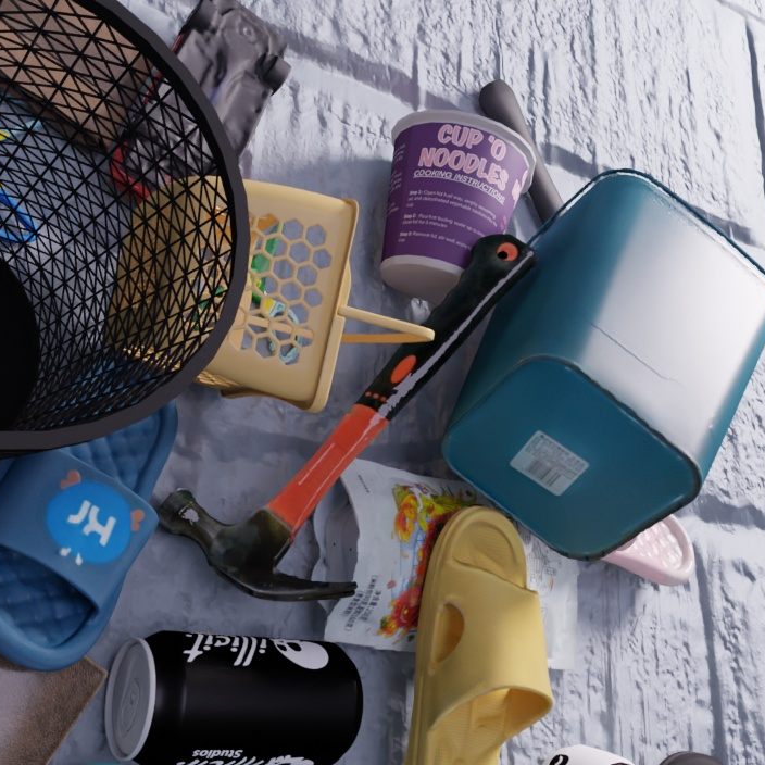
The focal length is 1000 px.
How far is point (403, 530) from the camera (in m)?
0.748
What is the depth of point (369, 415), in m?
0.683
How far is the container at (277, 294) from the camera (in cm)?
62.7
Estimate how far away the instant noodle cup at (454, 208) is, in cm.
81.4
